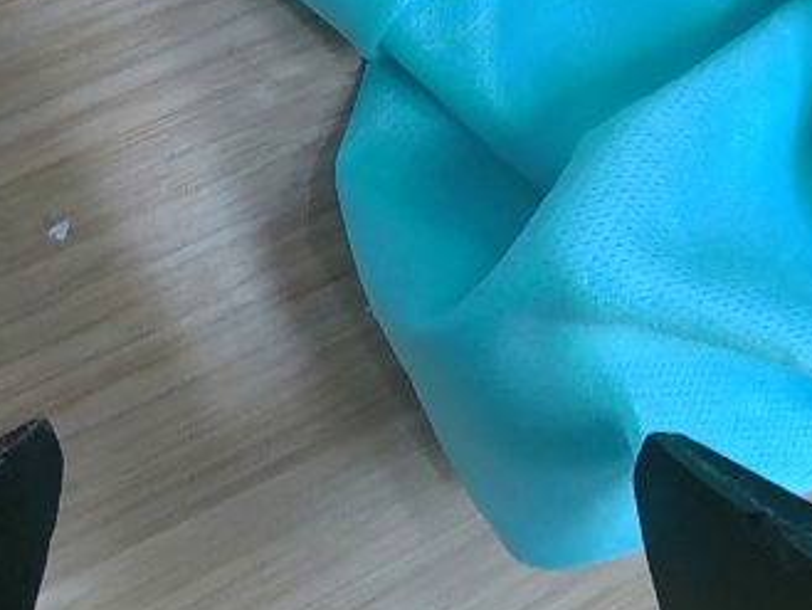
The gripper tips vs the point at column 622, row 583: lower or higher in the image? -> Higher
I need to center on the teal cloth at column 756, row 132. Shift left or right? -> Right
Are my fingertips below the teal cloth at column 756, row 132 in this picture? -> Yes
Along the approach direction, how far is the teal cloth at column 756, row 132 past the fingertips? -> 4.0 cm
